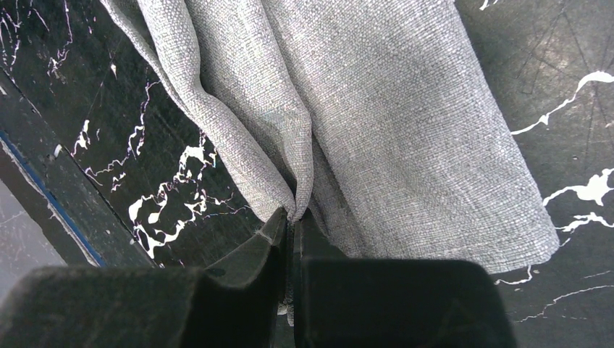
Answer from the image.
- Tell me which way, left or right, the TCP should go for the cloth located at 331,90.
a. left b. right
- b
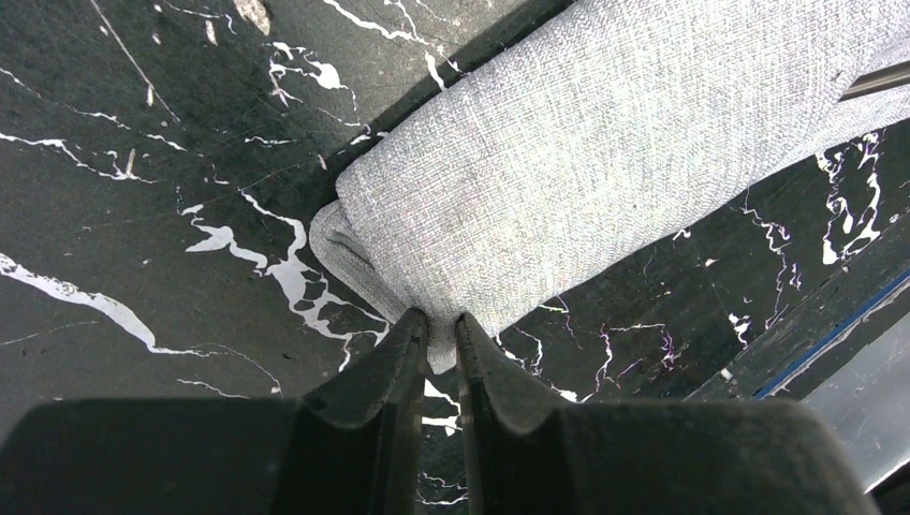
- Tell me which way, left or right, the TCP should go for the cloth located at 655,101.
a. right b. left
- a
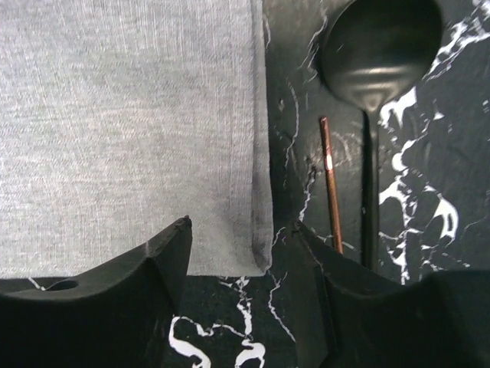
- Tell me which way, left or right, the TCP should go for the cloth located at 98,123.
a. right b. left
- b
